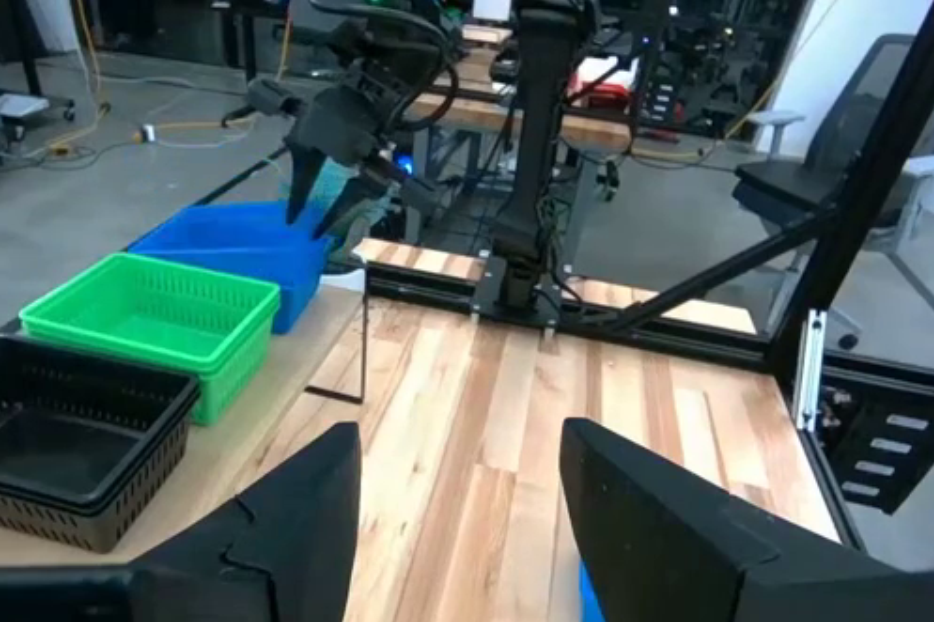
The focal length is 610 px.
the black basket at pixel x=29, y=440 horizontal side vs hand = Left
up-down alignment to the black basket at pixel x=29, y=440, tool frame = 145 mm down
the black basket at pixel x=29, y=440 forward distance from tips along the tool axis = 260 mm
